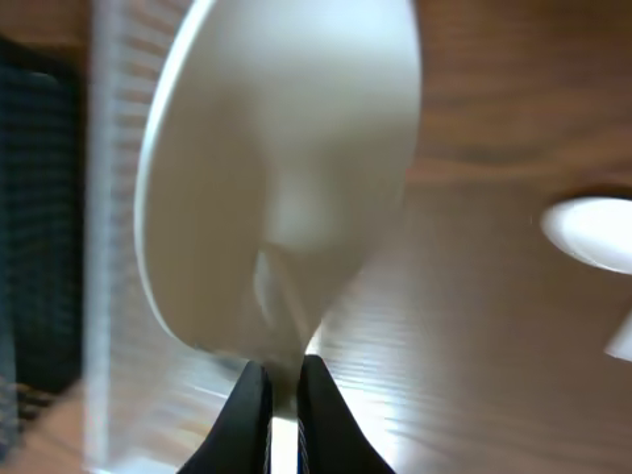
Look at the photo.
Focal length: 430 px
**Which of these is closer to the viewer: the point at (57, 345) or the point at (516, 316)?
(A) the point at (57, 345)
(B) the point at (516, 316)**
B

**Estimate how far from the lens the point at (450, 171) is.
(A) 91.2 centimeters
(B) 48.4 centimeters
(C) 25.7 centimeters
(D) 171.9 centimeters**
C

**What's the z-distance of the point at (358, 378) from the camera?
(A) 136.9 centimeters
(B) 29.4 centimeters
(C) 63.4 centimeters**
B

